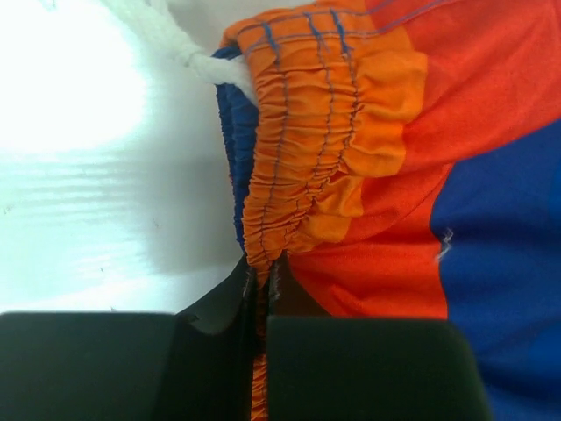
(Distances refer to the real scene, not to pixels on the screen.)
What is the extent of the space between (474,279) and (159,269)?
15.0cm

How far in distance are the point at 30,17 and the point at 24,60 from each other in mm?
13

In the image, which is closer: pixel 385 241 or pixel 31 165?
pixel 31 165

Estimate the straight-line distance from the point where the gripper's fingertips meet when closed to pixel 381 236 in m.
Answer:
0.052

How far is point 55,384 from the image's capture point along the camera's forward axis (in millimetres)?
30

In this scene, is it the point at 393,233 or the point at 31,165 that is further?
the point at 393,233

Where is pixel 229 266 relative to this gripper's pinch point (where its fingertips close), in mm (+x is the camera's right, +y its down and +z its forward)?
(-17, 7, 6)

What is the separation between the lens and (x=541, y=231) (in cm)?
16.8

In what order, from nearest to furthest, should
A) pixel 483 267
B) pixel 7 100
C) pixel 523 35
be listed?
1. pixel 7 100
2. pixel 523 35
3. pixel 483 267

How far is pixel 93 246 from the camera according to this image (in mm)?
135

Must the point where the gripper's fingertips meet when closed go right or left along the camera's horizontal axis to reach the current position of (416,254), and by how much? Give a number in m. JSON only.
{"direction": "right", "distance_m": 0.069}

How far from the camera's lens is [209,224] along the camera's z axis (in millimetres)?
145

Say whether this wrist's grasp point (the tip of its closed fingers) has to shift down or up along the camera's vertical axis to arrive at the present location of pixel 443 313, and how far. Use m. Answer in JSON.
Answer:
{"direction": "down", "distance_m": 0.033}

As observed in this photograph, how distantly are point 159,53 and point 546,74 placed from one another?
15.5cm

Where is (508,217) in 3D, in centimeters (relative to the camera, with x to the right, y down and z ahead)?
(11.0, 0.2, 16.5)

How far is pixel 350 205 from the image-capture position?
134 mm

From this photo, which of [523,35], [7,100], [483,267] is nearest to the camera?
[7,100]

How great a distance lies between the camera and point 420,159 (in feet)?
0.444

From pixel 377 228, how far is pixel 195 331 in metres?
0.115

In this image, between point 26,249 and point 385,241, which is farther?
point 385,241

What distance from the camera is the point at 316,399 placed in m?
0.030

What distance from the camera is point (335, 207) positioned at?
0.131 metres

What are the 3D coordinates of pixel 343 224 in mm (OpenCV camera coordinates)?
(25, 4, 138)

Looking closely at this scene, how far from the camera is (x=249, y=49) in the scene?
9.7 centimetres

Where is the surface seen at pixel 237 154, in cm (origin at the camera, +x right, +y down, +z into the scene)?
(-1.4, -1.9, 11.2)

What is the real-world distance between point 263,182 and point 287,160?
10 millimetres

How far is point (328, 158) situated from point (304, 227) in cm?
3.0
